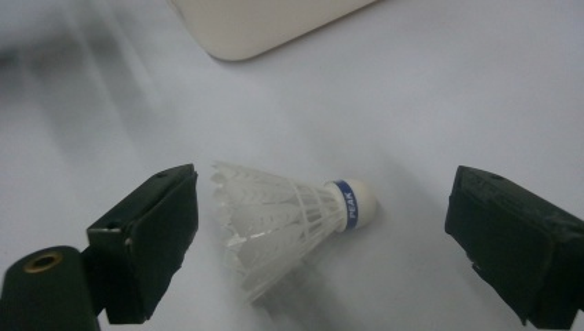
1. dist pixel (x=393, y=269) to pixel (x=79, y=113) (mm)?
230
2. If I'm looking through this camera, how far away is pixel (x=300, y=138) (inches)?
7.5
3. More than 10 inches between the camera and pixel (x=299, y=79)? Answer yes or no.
No.
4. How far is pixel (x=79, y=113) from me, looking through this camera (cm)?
21.2
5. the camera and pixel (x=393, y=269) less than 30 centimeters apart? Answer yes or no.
Yes.
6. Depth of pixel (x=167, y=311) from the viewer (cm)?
14.7
